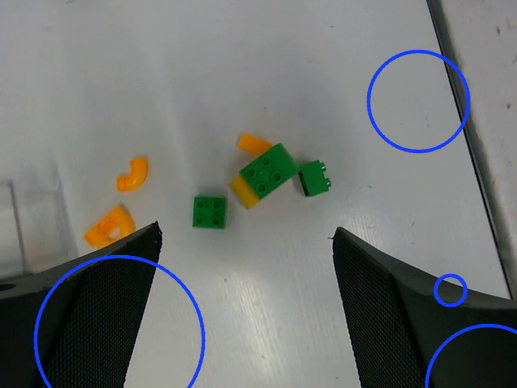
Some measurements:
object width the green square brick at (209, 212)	0.03 m
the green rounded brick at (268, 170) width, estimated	0.03 m
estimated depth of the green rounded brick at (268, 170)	0.27 m
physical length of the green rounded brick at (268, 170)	0.05 m
